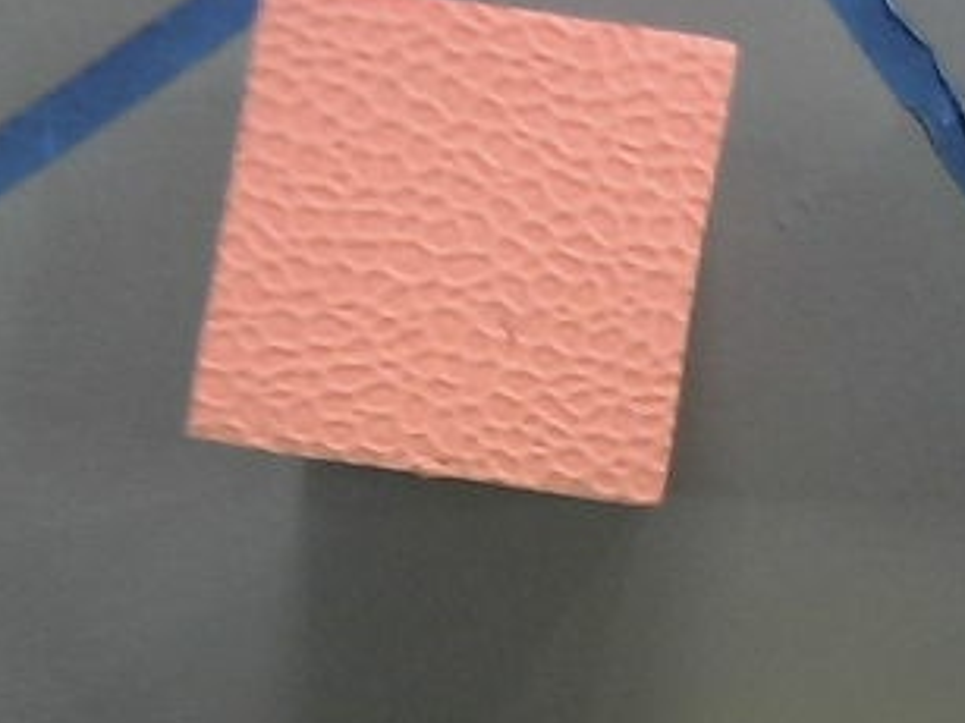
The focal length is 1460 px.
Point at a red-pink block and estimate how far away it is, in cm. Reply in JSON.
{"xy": [451, 287], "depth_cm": 18.1}
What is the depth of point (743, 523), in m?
0.242
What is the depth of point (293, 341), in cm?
18.0
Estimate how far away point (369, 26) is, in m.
0.182
